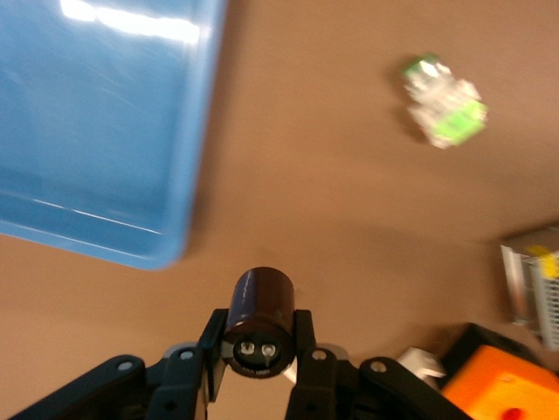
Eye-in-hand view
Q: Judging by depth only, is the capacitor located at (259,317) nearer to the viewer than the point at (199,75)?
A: yes
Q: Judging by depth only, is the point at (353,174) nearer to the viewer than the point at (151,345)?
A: yes
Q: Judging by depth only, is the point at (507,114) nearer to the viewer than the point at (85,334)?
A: yes
